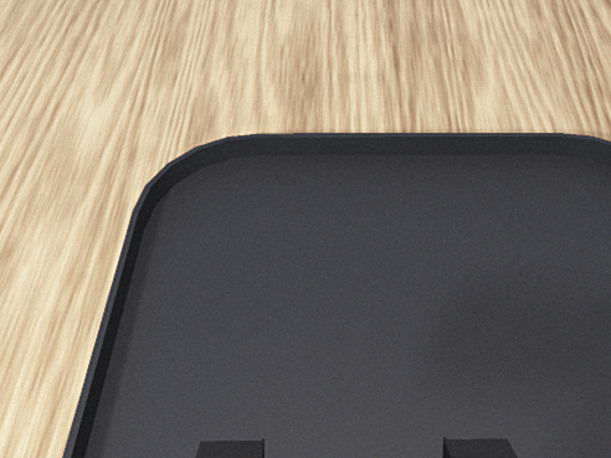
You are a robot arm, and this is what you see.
The spot at pixel (287,113) appears at a camera distance of 0.377 m.
Measured from the camera, the tray at (437,335) is 0.273 m away.
Of the spot at pixel (9,125) and the spot at pixel (376,194), the lower depth value goes to the spot at pixel (376,194).
As the crow flies, the tray at (437,335) to the spot at pixel (122,160) is 0.187 m.
Of the spot at pixel (122,160) and the spot at pixel (160,385), the one farther from the camera is the spot at pixel (122,160).
